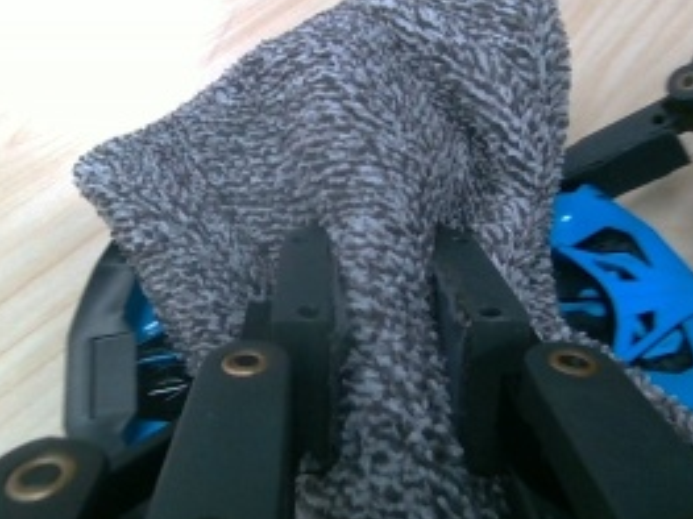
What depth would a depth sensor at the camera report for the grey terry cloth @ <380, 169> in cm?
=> 9.0 cm
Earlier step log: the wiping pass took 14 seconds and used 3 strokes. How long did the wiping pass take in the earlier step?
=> The wiping pass took 14 seconds.
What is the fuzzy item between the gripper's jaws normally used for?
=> Wiping and cleaning
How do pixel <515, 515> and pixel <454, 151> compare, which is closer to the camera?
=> pixel <515, 515>
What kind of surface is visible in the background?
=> It is a light surface with a wood grain.
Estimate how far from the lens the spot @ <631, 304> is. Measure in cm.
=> 13.9 cm
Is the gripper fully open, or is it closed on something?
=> Closed on something
